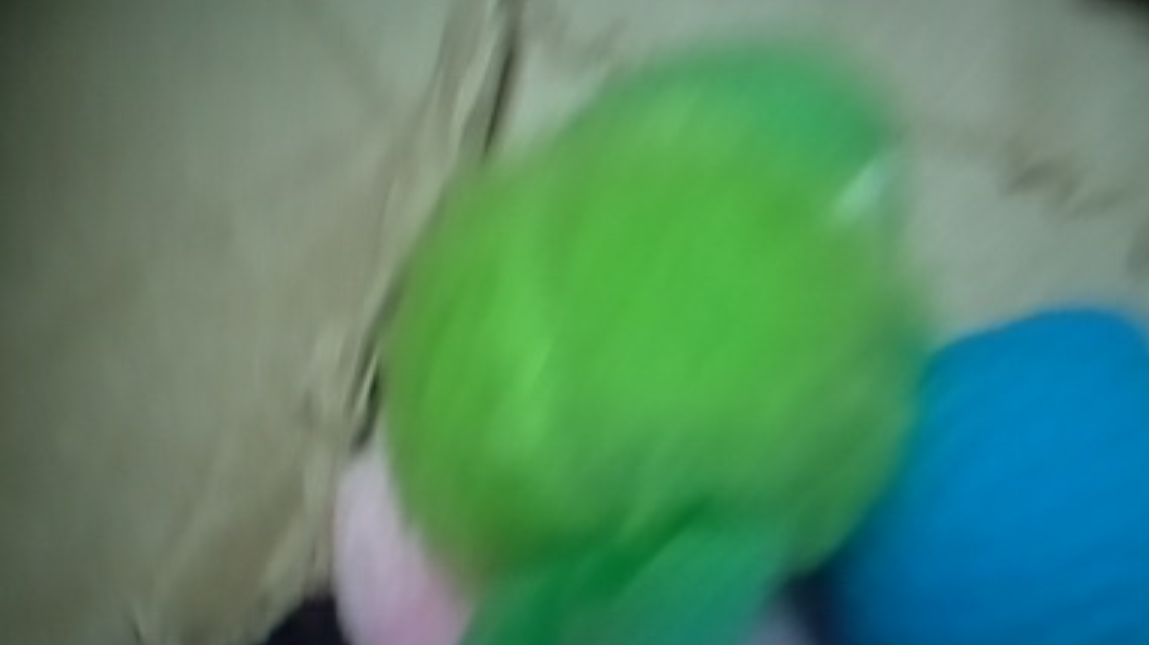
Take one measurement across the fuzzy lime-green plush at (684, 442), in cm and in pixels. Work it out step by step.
Physical span ~ 4.1 cm
Edge pixels: (397, 486), (913, 408)
Span in pixels = sqrt((913 - 397)**2 + (486 - 408)**2) = 522 px
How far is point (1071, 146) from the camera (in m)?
0.115
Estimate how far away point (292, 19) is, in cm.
12.1
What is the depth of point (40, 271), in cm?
12.3
